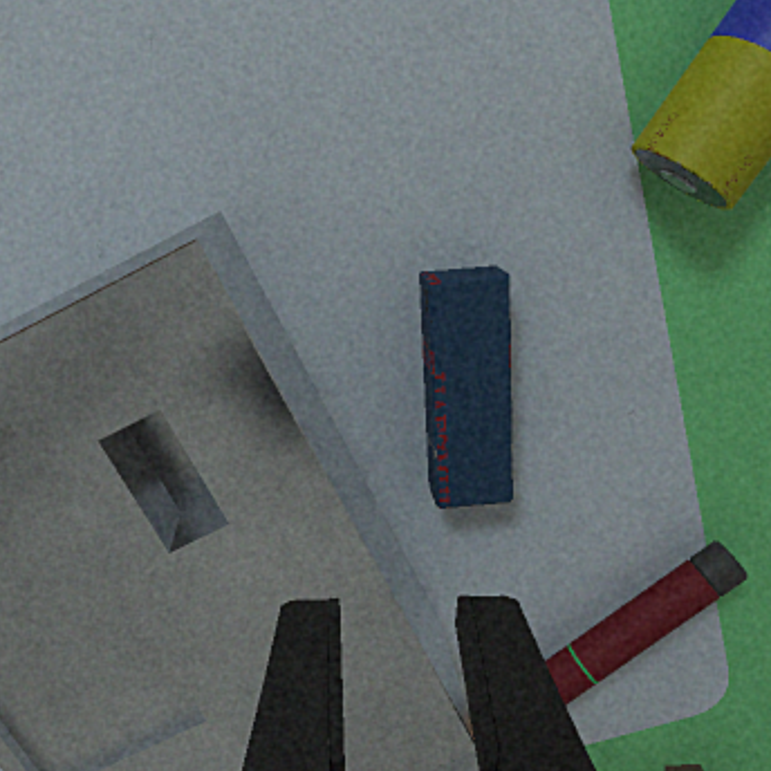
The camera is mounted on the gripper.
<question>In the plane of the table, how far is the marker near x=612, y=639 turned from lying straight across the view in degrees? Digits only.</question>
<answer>39</answer>
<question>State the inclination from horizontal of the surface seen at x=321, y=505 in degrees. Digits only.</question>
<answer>0</answer>
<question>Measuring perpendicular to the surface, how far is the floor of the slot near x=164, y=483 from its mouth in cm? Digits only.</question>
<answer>2.3</answer>
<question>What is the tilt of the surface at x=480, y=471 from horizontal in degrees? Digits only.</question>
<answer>0</answer>
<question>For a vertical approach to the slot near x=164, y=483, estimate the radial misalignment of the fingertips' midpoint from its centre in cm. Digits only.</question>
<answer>5.0</answer>
